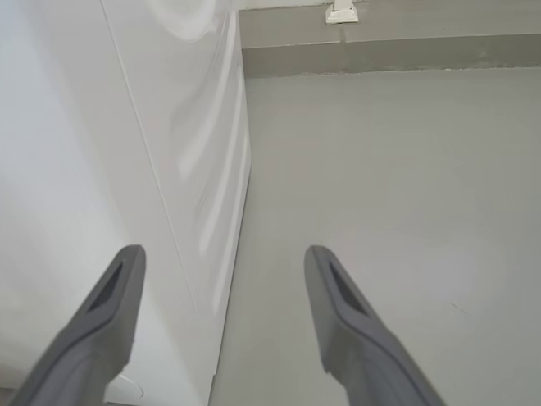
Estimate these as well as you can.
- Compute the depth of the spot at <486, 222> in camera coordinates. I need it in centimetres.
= 66
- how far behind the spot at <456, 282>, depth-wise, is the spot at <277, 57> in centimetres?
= 44
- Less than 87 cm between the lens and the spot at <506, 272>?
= Yes.
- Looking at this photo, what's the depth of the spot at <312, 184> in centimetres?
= 74
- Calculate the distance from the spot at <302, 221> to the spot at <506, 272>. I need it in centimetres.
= 29
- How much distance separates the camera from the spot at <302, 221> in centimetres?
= 67
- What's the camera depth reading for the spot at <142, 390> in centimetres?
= 38
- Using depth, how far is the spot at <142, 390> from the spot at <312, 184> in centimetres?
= 47
